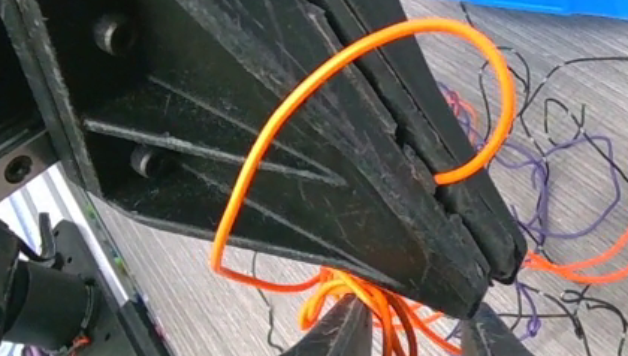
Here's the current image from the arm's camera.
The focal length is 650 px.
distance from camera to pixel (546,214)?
Around 13.9 in.
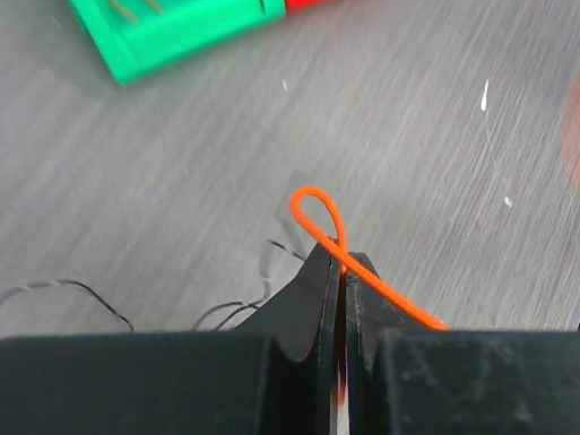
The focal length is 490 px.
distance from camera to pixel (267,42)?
Around 14.0 in.
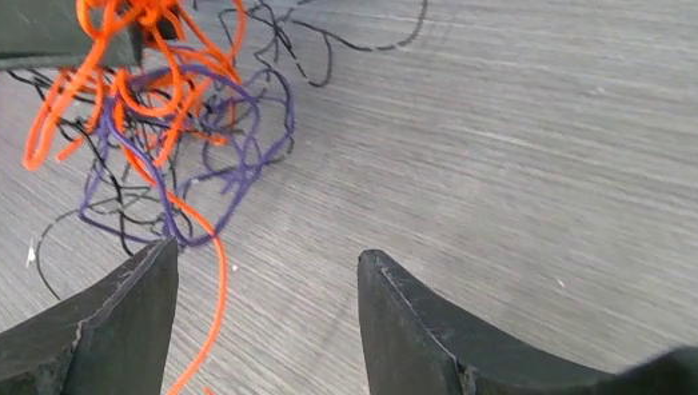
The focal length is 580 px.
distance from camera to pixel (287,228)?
Around 11.8 in.
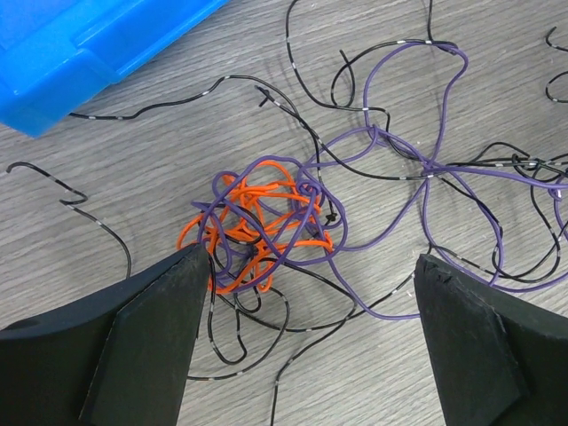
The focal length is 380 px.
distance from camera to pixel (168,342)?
Around 4.4 in.
